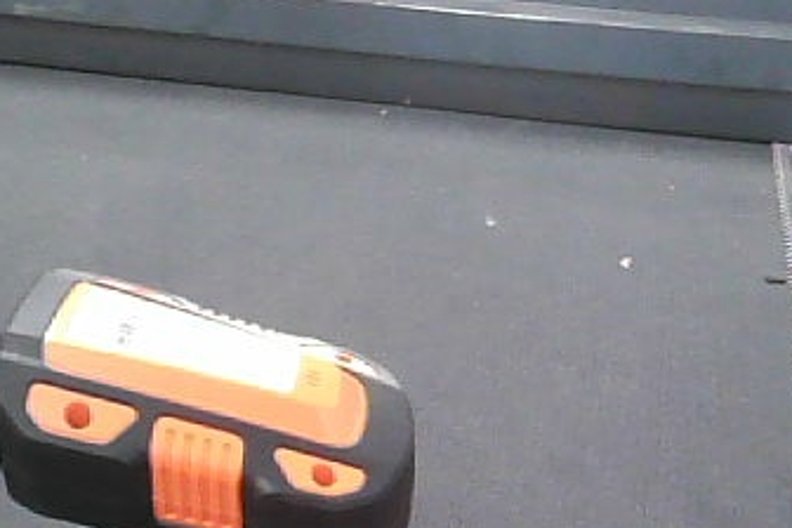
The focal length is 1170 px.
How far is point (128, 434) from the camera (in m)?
0.268
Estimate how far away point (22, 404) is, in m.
0.264
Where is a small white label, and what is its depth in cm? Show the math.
Pixel: (114, 321)
Endpoints: (74, 313), (299, 365)
Apparent span = √((299 − 74)² + (365 − 313)²) = 231 px
Real span ≈ 5.6 cm
Distance = focal length × real span ÷ apparent span = 1170 × 5.6 ÷ 231 = 28.4 cm
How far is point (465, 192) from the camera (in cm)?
77.7
